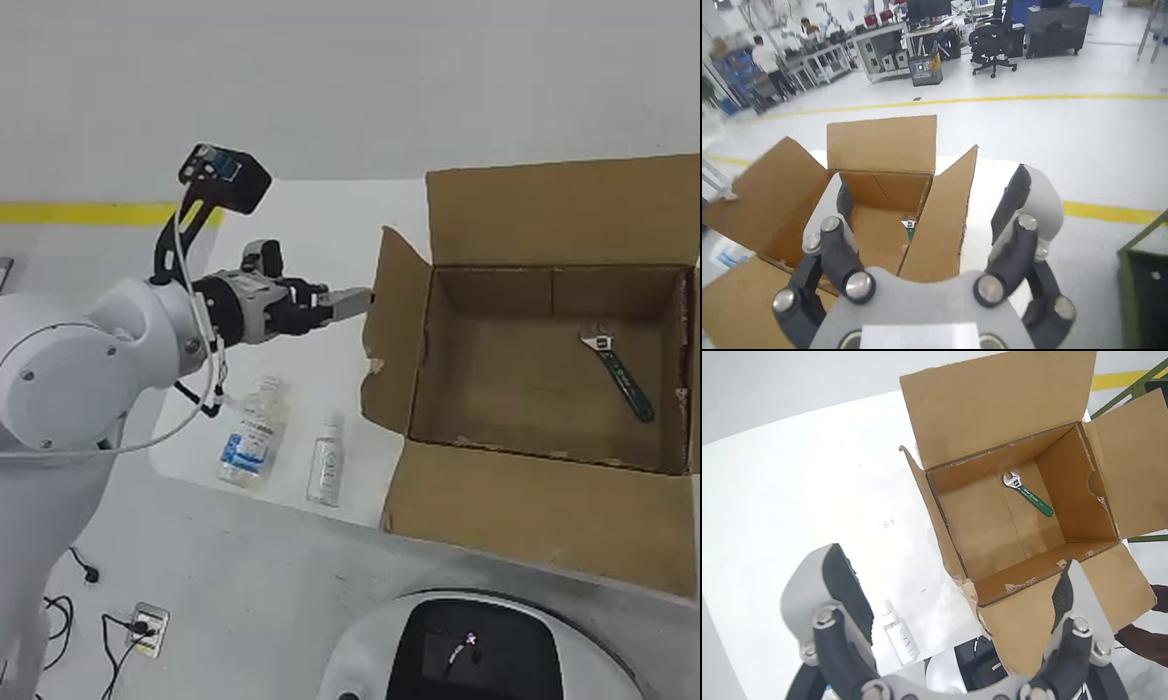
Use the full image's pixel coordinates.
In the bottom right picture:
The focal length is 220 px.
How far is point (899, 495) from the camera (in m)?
0.487
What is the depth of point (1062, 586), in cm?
11.3
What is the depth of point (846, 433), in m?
0.464
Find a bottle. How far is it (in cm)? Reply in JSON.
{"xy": [899, 632], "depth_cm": 45.5}
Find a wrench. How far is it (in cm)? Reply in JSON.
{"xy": [1027, 493], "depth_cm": 52.1}
